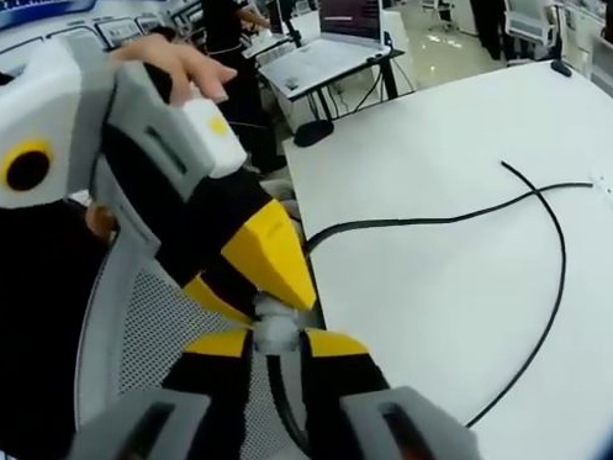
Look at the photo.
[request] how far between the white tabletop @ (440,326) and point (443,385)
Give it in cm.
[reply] Roughly 7.2 cm.
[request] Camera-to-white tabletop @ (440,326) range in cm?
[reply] Roughly 26.4 cm.
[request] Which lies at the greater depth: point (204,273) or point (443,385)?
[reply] Point (443,385).
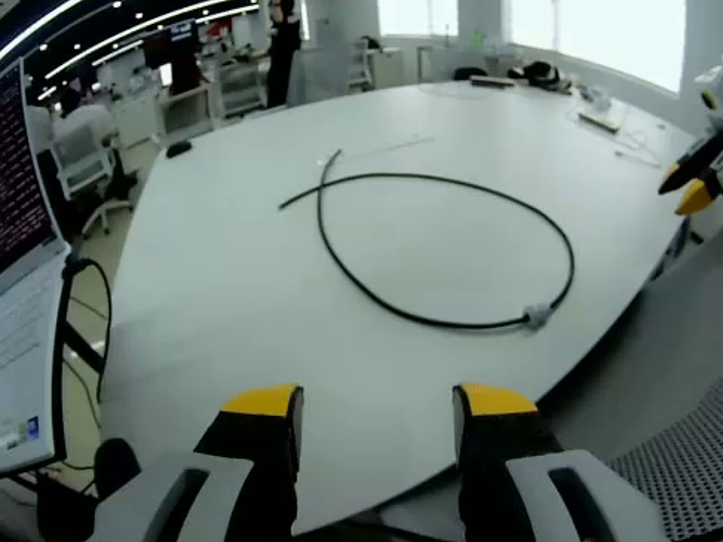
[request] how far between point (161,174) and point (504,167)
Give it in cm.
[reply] Roughly 90.4 cm.
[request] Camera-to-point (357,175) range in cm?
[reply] Roughly 58.1 cm.
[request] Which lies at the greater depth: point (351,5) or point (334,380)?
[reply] Point (351,5).
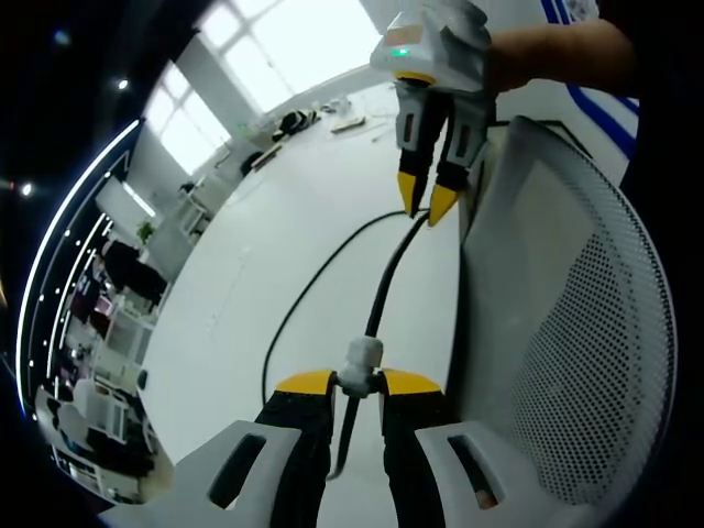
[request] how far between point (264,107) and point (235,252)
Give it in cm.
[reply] Roughly 246.2 cm.
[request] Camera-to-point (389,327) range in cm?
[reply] Roughly 33.2 cm.
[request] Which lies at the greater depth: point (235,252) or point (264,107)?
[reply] Point (264,107).
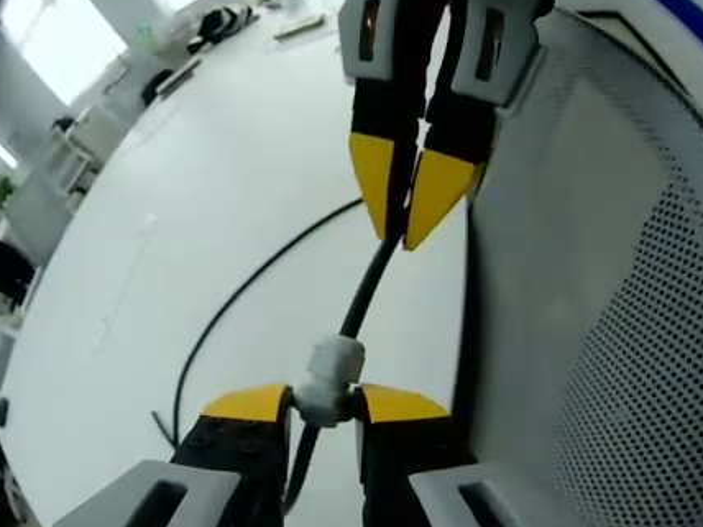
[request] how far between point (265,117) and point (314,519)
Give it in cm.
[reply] Roughly 67.2 cm.
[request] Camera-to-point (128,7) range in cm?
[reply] Roughly 182.5 cm.
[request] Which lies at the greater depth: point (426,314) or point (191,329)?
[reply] Point (191,329).
